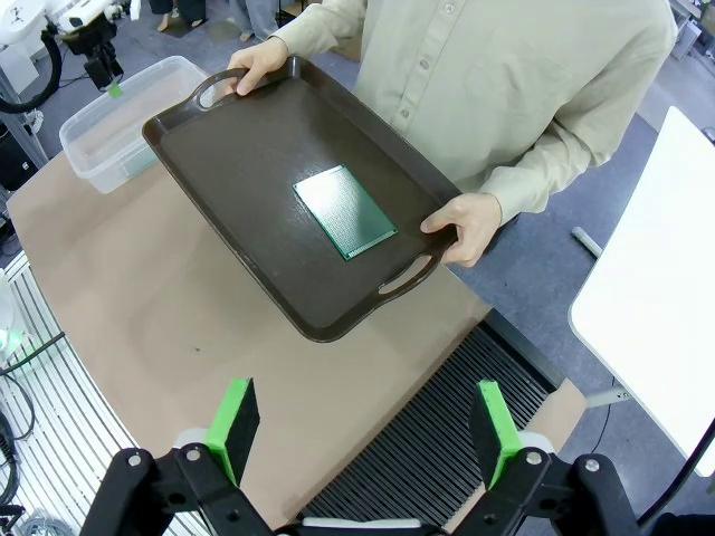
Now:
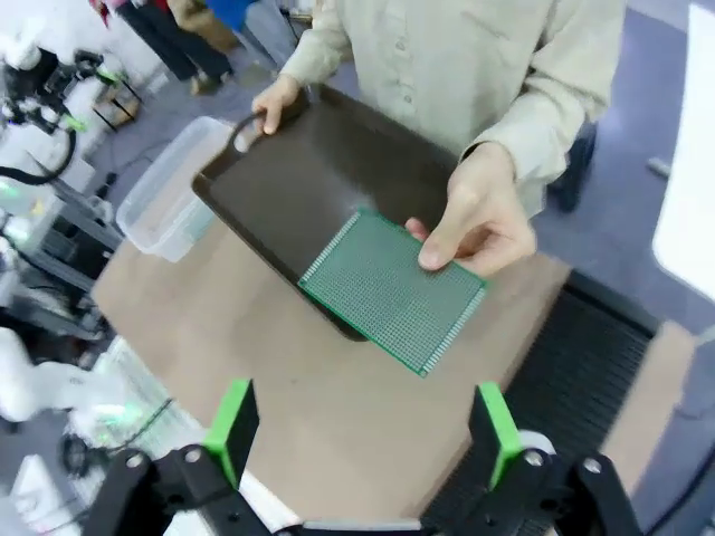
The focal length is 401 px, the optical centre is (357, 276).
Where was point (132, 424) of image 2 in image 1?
[13, 352]
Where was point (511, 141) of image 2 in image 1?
[493, 182]
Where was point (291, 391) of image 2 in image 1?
[194, 358]
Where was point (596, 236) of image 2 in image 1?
[503, 282]
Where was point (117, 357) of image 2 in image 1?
[14, 278]
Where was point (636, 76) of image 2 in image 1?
hidden
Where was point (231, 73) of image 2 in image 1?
[204, 20]
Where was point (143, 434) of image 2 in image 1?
[23, 365]
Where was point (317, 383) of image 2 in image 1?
[223, 356]
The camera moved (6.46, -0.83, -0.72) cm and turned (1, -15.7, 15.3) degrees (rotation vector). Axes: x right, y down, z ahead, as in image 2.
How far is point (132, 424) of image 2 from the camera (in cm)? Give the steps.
In image 1: (13, 352)
Lens distortion: too large to triangulate
Estimated depth ≈ 86.7 cm
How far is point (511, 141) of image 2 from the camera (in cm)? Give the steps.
In image 1: (493, 182)
Lens distortion: too large to triangulate
Estimated depth ≈ 36.0 cm
